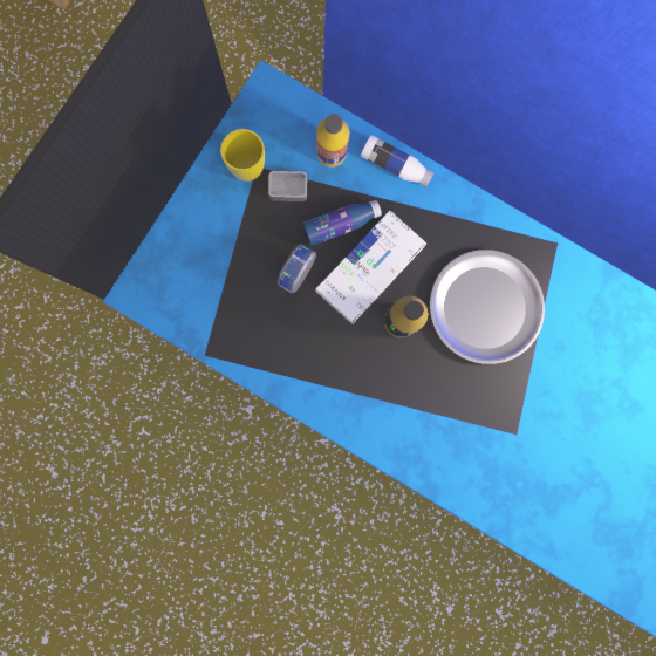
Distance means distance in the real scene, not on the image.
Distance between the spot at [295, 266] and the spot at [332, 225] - 0.112m
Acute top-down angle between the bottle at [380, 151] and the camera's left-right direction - 29°
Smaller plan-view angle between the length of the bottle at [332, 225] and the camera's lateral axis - 21°
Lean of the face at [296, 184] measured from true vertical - 90°
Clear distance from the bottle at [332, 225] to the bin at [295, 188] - 0.044m
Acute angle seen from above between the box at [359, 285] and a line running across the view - 47°
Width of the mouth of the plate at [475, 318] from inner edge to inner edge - 0.202m
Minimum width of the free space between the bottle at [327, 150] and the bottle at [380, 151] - 0.027m
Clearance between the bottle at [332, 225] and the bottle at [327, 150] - 0.086m
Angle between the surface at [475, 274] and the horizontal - 1°
